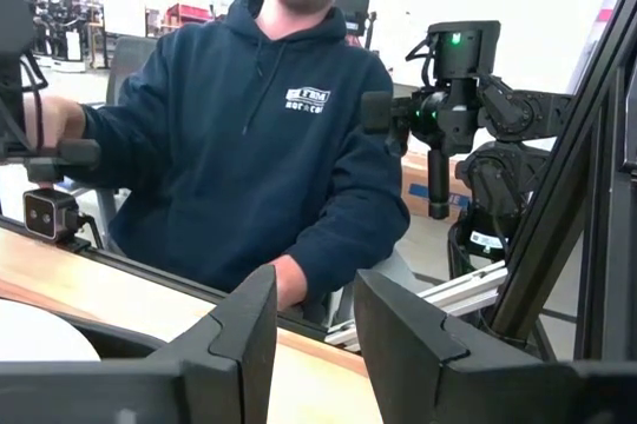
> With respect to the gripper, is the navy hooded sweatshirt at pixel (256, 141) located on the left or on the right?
left
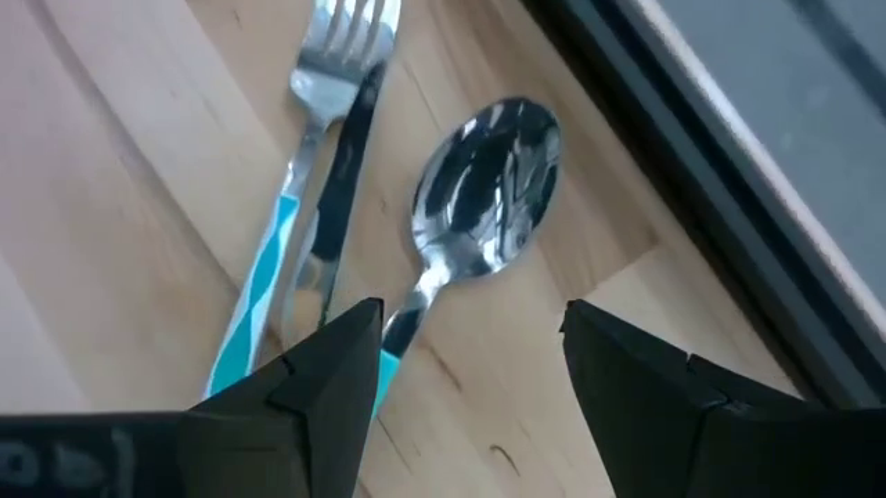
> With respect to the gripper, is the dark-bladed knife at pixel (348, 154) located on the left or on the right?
left
